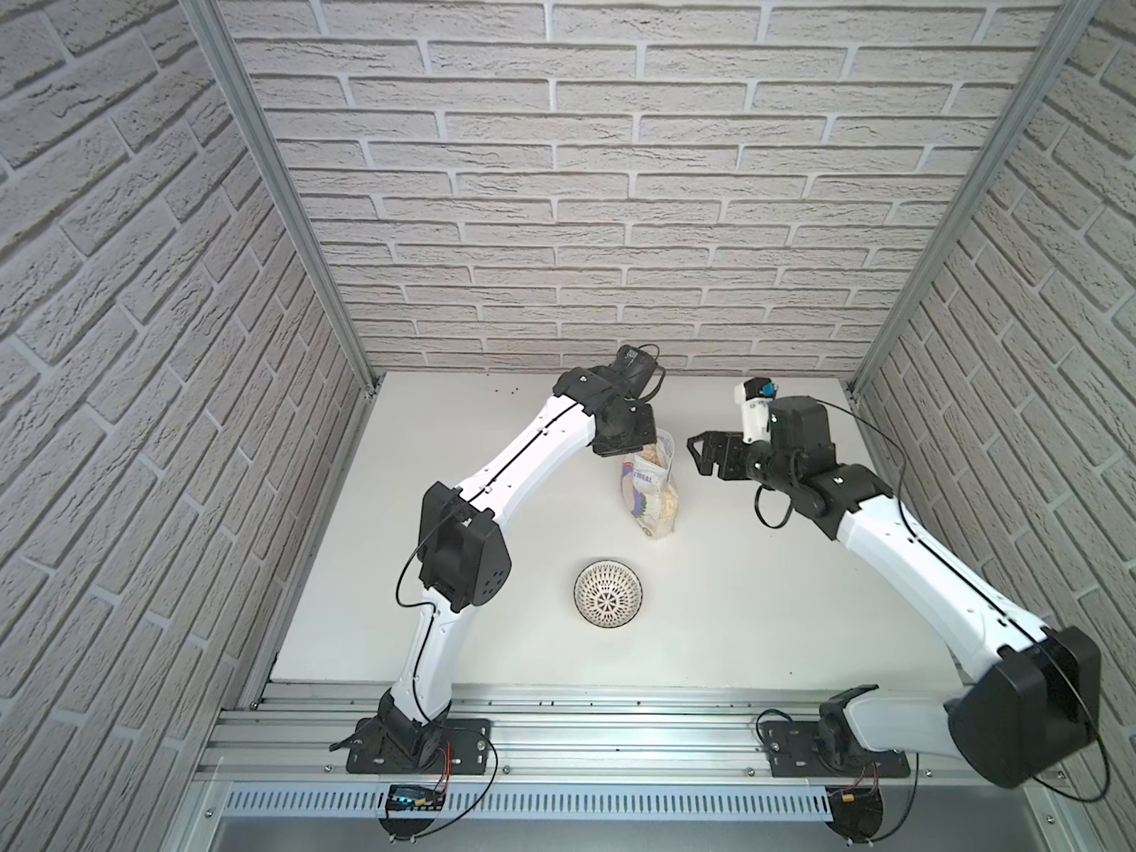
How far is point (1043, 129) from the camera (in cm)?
77.1
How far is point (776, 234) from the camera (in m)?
0.974
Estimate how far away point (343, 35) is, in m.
0.739
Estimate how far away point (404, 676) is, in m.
0.636
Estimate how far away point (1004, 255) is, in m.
0.836
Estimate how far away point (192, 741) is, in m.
0.722
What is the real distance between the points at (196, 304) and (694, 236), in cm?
81.1
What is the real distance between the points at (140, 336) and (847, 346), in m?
1.265
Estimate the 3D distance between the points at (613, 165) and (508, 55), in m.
0.223
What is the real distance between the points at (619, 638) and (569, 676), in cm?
9.9
